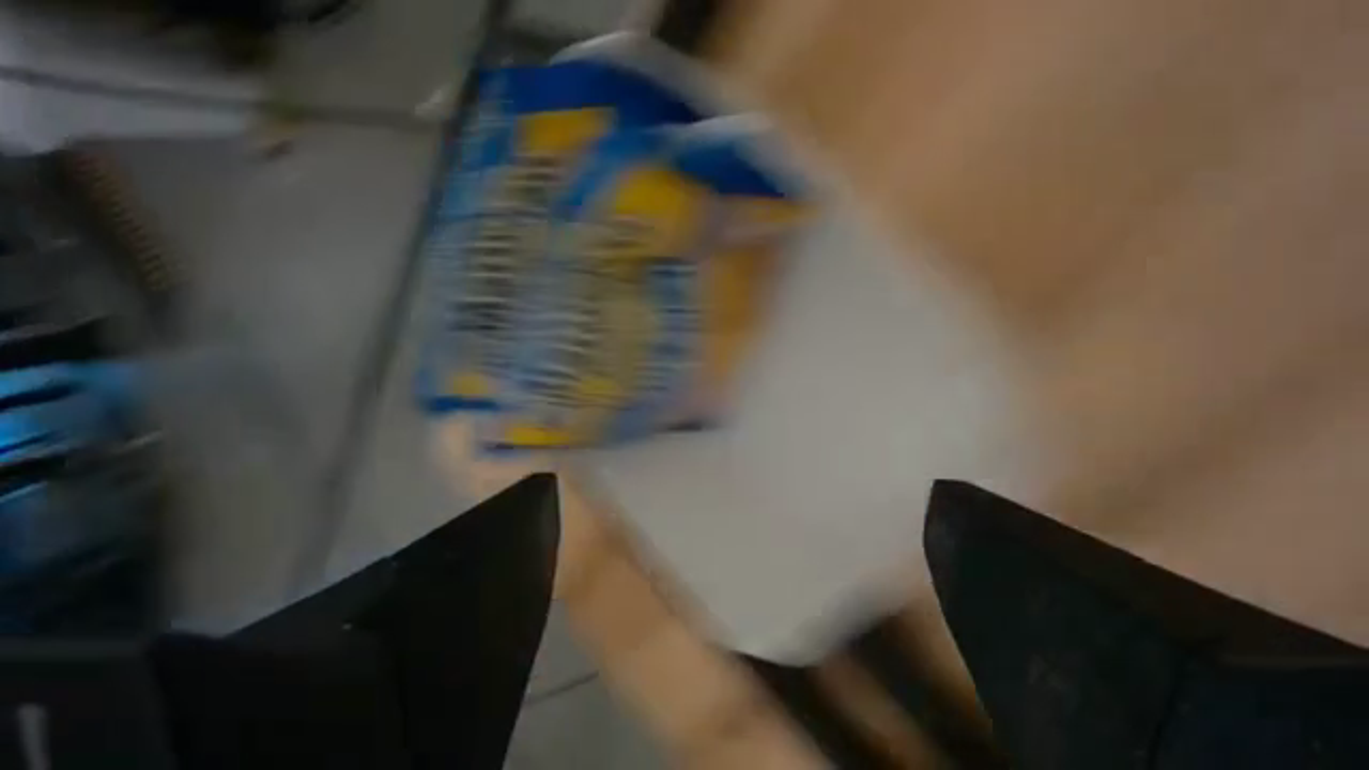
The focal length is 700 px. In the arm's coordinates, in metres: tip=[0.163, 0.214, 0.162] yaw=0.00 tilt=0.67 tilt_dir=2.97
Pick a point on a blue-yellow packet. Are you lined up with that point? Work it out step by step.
Blue-yellow packet: pixel (570, 244)
Where the gripper would land if lowered vertically: (1027, 352)
Error right in the image ~ -0.110 m
Error up in the image ~ 0.037 m
Image right, in the arm's axes = (cos(yaw), sin(yaw)) = (cos(0.00), sin(0.00)) = (1.000, 0.000)
Image up, in the arm's axes = (-sin(yaw), cos(yaw)) = (0.000, 1.000)
Move = error right * image right + error up * image up = -0.110 * (1.000, 0.000) + 0.037 * (0.000, 1.000) = (-0.110, 0.037) m
Target = tip + move = (0.163, 0.214) + (-0.110, 0.037) = (0.053, 0.251) m
Length of the move = sqrt((-0.110)**2 + 0.037**2) = 0.116 m
Lined up (within 0.02 m)? 0.116 >= 0.02, so no
